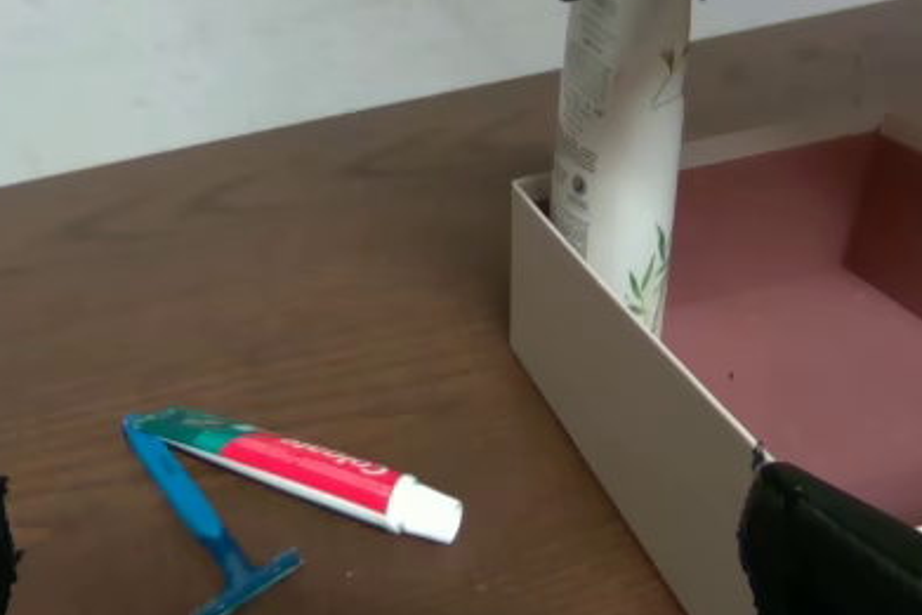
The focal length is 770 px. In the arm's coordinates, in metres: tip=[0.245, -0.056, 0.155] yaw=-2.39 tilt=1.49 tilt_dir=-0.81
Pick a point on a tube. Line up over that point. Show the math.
Tube: at (321, 474)
Going straight down, the gripper lands: below the picture
Gap right in the picture: about -0.027 m
Gap up in the picture: about 0.141 m
Picture right, in the arm's axes = (cos(yaw), sin(yaw)) = (cos(-2.39), sin(-2.39)) = (-0.731, -0.683)
Picture up, in the arm's axes = (-sin(yaw), cos(yaw)) = (0.683, -0.731)
Move = gap right * picture right + gap up * picture up = -0.027 * (-0.731, -0.683) + 0.141 * (0.683, -0.731) = (0.116, -0.085) m
Goal = tip + move = (0.245, -0.056) + (0.116, -0.085) = (0.361, -0.141) m
Distance to move = sqrt(0.116^2 + (-0.085)^2) = 0.144 m
Already lined up (within 0.02 m)? 0.144 >= 0.02, so no
